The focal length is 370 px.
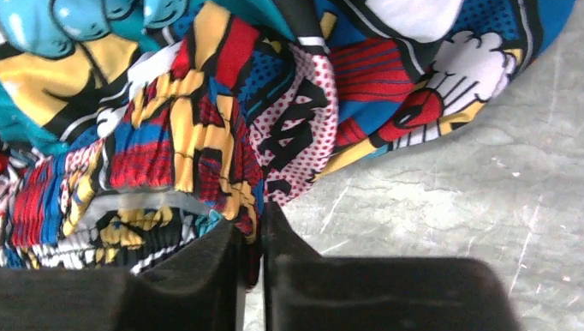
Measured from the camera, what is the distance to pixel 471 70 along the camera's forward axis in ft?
0.49

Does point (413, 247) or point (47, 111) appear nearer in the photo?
point (47, 111)

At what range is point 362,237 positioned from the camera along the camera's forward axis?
20.2 cm

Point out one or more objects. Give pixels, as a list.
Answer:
- shorts (160, 88)

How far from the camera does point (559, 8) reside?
0.14 meters

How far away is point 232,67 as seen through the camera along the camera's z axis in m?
0.12

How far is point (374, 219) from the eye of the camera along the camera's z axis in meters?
0.20

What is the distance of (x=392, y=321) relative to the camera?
3.1 centimetres

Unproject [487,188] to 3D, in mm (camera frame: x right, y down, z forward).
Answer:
(90, 10, 176)

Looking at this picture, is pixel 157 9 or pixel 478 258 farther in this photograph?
pixel 478 258

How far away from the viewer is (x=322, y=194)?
0.20 meters

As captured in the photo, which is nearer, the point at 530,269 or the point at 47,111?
the point at 47,111

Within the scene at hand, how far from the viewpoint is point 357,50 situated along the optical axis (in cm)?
14.4

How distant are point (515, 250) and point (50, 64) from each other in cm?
22.2

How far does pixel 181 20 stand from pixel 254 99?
0.04 meters

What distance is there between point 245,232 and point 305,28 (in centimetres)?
6.8

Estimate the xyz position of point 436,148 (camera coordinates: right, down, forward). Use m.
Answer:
(0.067, -0.008, 0.177)

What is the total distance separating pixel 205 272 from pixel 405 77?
0.351 feet
